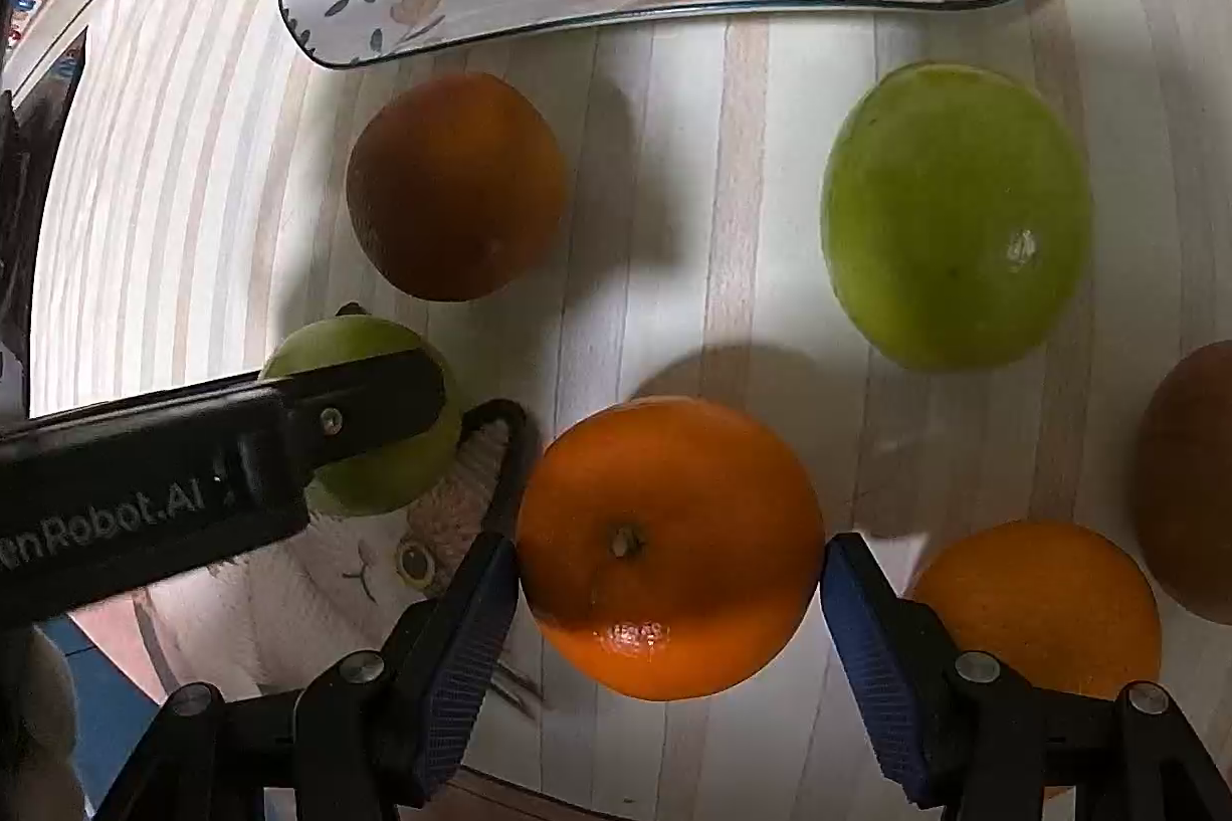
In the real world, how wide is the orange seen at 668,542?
55 mm.

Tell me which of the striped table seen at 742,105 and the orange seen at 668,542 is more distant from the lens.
The striped table.

